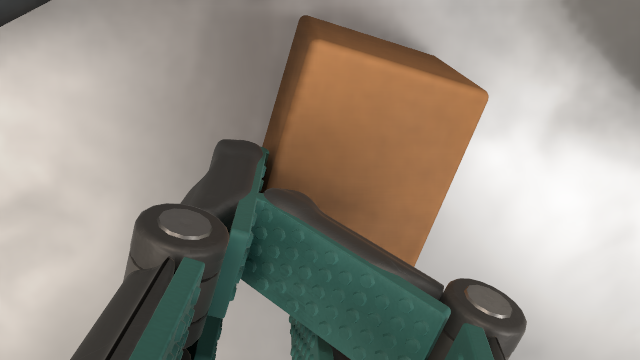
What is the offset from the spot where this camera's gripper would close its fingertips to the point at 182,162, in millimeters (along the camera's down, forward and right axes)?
(-29, 40, -34)

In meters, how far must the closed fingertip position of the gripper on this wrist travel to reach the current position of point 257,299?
0.069

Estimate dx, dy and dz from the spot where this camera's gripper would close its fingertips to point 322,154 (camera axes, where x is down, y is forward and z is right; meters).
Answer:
(-0.030, -0.005, 0.011)

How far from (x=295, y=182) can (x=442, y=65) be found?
53 mm

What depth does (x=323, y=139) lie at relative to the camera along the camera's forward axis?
0.417 feet

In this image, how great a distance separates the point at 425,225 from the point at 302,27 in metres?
0.061

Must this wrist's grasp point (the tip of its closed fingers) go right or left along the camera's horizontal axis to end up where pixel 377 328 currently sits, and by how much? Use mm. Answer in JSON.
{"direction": "right", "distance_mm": 21}

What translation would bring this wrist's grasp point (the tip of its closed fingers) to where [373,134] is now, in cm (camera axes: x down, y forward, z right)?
(-3.4, -0.6, 2.3)

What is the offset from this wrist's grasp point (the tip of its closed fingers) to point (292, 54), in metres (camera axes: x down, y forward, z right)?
(-0.059, 0.017, 0.003)

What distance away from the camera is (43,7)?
151mm

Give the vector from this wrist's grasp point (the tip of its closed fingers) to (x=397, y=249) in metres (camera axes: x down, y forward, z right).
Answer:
(-0.005, 0.008, 0.031)

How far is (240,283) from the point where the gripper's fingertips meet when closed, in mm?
65

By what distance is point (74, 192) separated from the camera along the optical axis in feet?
0.573

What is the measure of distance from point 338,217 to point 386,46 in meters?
0.049

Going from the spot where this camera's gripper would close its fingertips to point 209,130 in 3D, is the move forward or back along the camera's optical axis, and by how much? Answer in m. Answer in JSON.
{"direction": "forward", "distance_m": 0.037}

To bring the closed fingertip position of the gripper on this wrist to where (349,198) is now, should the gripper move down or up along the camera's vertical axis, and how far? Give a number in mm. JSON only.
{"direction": "up", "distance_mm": 19}

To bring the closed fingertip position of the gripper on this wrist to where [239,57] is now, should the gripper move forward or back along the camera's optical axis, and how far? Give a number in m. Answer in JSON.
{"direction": "forward", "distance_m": 0.028}

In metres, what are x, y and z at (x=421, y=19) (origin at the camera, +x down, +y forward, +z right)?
(-0.049, 0.162, 0.031)

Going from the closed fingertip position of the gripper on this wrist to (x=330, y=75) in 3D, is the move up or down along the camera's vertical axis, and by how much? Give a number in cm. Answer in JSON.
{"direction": "up", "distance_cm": 4.7}

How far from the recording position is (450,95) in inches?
4.94
